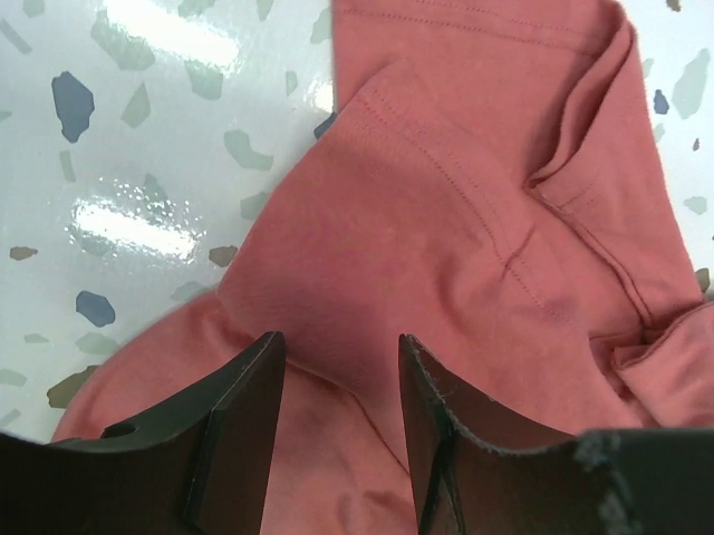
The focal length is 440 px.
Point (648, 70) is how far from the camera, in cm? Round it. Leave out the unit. 18
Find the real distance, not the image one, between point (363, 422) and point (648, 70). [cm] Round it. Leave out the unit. 19
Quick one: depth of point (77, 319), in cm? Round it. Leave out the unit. 17
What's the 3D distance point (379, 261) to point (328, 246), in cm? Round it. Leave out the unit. 2
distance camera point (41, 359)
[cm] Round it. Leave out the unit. 17
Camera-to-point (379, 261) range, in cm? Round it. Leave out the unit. 17
